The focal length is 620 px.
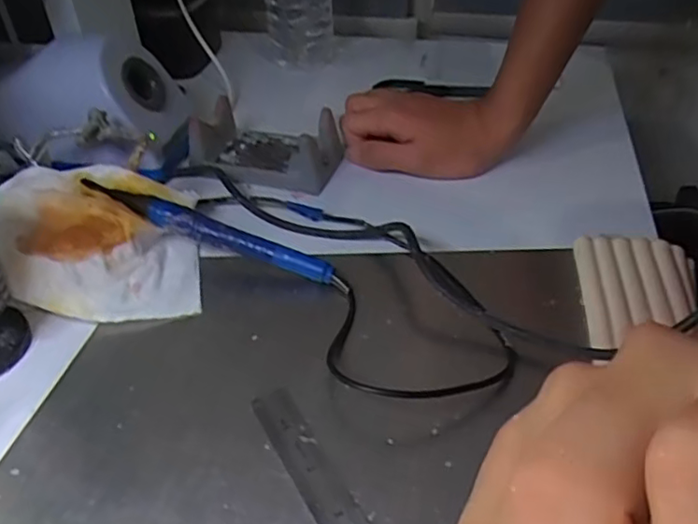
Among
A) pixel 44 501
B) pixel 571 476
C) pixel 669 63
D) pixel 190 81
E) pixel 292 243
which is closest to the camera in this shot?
pixel 571 476

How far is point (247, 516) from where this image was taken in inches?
10.32

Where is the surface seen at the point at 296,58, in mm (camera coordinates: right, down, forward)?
(-58, -226, 686)

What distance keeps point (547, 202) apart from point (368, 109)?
0.523ft

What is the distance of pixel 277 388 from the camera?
1.036 ft

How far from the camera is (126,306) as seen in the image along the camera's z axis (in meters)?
0.365

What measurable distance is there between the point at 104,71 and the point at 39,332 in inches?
7.98

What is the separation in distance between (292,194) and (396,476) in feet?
0.816

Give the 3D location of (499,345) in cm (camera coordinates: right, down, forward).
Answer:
(8.3, 4.6, 34.1)

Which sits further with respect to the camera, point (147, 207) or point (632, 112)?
point (632, 112)

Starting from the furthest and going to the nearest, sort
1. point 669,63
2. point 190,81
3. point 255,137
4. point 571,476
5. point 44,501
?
point 669,63, point 190,81, point 255,137, point 44,501, point 571,476

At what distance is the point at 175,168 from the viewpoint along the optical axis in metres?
0.493

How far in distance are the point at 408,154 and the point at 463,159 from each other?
0.042 m

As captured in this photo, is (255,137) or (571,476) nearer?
(571,476)

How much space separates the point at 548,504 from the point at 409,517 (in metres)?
0.174

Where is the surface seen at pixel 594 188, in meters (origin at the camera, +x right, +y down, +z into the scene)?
(0.188, -0.056, 0.471)

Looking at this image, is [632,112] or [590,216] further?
[632,112]

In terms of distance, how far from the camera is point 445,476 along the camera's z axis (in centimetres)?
27.5

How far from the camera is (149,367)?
1.102 feet

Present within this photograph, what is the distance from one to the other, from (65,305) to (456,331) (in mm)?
227

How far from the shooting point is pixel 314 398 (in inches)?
12.26

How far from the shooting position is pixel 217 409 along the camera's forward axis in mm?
309

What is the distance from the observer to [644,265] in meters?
0.398
